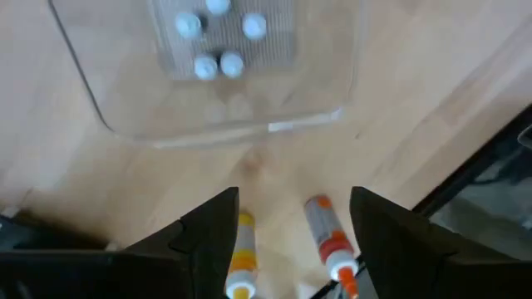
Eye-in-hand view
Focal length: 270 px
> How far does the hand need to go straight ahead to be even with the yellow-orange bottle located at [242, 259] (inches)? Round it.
~4 in.
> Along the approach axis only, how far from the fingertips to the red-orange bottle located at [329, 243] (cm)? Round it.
~12 cm.
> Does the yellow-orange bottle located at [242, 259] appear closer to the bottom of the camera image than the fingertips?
Yes.
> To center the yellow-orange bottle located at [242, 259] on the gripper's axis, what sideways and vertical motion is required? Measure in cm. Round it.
4 cm left and 13 cm down.
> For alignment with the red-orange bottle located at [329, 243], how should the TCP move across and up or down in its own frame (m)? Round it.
0.05 m right and 0.12 m down.
